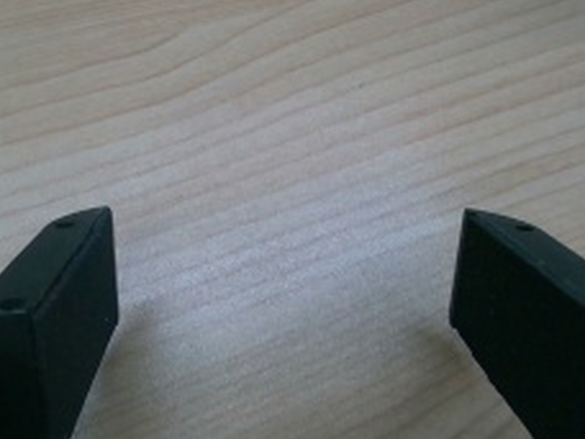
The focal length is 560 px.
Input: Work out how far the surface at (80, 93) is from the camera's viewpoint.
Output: around 5.4 inches
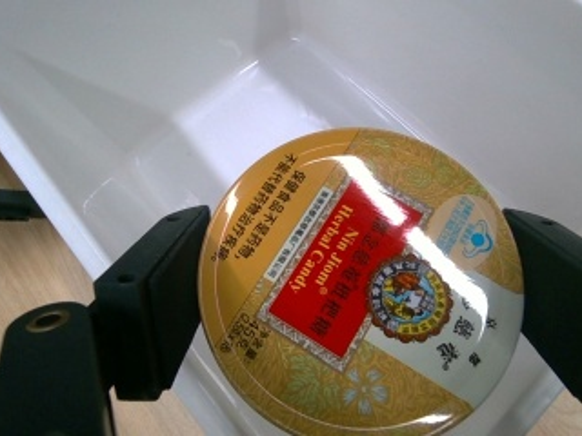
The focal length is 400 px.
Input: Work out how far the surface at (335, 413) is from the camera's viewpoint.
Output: around 2.9 inches
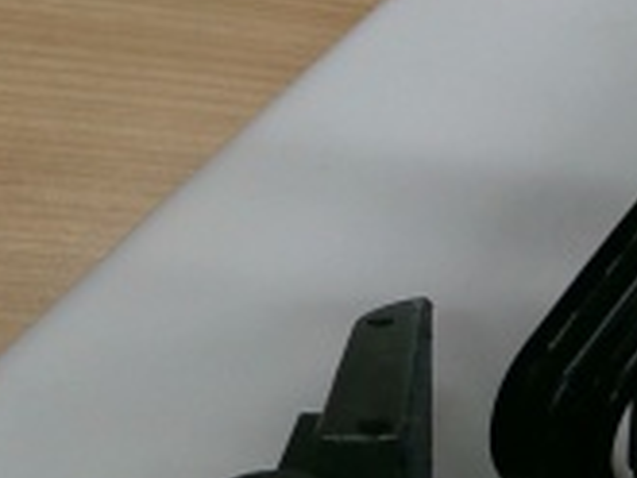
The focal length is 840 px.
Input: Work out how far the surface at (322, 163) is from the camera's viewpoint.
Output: around 5.3 inches
